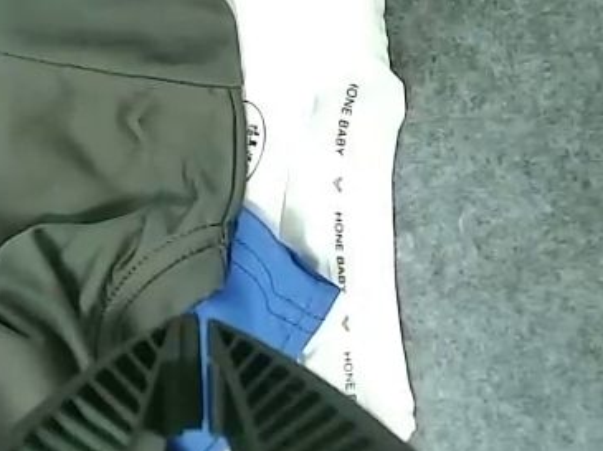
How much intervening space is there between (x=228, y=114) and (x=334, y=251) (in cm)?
6.0

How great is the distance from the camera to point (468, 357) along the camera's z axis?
26.6 centimetres

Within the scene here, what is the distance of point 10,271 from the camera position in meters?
0.25

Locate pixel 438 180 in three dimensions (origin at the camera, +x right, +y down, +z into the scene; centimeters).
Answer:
(4.8, -1.6, 26.4)

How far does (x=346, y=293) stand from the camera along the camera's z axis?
0.853 feet

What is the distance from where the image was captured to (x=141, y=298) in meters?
0.25

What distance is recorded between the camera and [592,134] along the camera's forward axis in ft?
0.85

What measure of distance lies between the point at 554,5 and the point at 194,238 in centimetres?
14.4

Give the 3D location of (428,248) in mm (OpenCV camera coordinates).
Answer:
(44, 8, 265)

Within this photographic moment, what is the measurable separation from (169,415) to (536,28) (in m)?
0.20

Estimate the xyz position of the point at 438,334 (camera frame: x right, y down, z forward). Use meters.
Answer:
(0.048, 0.038, 0.267)

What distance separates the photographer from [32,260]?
0.816 feet

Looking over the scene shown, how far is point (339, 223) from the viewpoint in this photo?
26.0 cm

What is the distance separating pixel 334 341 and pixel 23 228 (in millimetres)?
117

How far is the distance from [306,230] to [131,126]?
0.07m

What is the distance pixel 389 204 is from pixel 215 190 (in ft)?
0.20

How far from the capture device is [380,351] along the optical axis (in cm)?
26.4

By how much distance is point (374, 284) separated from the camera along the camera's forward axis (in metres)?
0.26
